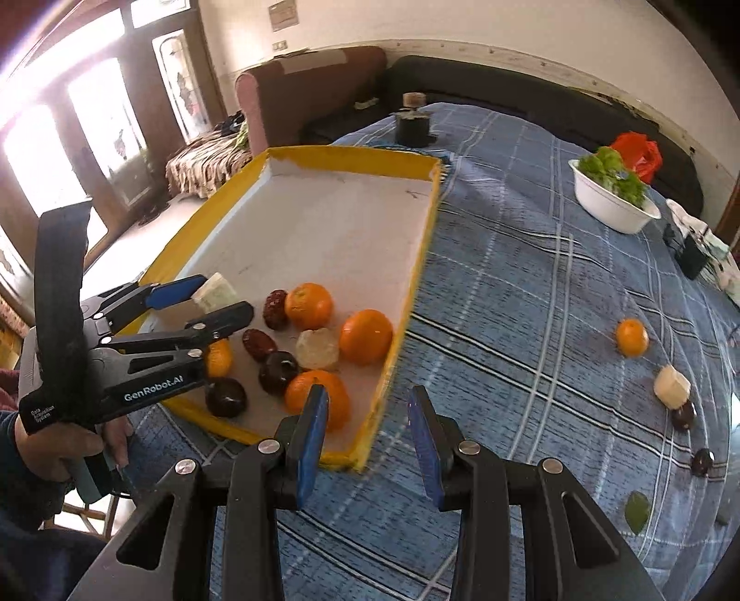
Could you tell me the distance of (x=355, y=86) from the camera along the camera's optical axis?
120.4 cm

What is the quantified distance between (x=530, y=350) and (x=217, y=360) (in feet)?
0.741

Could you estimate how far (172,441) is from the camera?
15.9 cm

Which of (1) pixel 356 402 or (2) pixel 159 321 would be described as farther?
(2) pixel 159 321

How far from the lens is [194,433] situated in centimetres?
16.4

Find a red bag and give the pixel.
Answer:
[636,150]

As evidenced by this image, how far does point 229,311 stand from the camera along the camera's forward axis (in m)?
0.174

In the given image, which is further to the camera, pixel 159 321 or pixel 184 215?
pixel 184 215

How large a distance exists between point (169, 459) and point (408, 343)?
0.649 feet

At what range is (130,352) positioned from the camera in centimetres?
12.1

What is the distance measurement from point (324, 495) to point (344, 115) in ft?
5.250

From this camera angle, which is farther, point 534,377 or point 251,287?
point 251,287

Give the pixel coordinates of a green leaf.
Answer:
(636, 510)

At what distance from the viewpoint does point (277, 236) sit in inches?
10.85

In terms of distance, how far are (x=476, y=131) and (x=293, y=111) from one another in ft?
3.509

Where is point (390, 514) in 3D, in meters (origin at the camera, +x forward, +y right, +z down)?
(0.135, 0.014, 0.112)

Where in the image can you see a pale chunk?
[672, 386]

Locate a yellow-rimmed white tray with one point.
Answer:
[416,259]

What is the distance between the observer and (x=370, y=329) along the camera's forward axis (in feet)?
0.581

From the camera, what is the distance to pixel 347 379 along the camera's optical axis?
0.185 metres

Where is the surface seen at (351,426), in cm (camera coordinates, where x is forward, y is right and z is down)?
(16.6, -0.9, 6.6)
